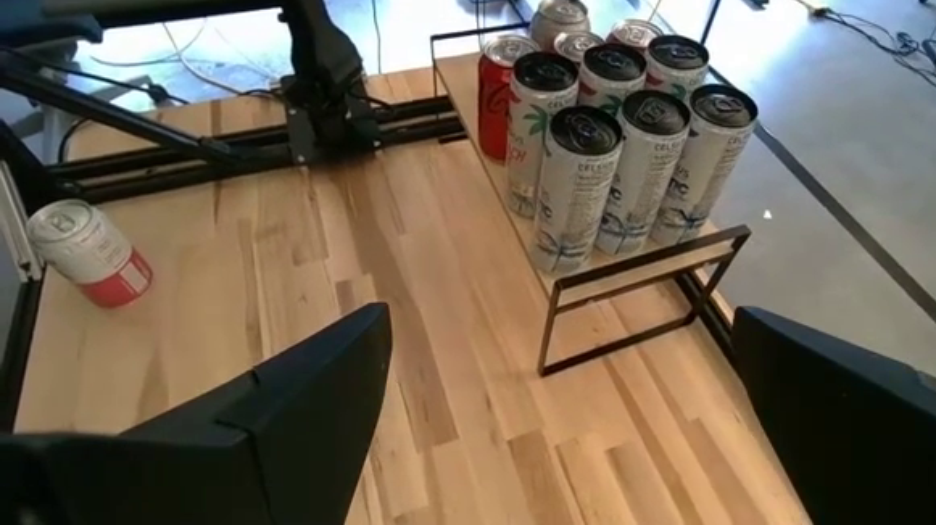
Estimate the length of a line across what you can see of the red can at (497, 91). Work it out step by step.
Physical span ≈ 12.4 cm
Endpoints: (480, 146), (515, 36)
Span in pixels = √((515 - 480)² + (146 - 36)²) = 115 px
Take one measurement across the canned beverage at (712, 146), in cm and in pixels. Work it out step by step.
Physical span ≈ 14.5 cm
Endpoints: (686, 239), (729, 87)
Span in pixels = √((729 - 686)² + (239 - 87)²) = 158 px
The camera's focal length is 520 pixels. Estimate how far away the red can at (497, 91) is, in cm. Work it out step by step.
Distance = focal length · physical span / span in pixels = 520 · 12.4 / 115 = 56.1 cm
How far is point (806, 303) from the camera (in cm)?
170.9
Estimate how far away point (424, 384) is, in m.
0.564
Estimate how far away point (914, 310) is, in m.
1.723
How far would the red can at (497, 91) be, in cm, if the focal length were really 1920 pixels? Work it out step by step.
Distance = focal length · physical span / span in pixels = 1920 · 12.4 / 115 = 207.0 cm
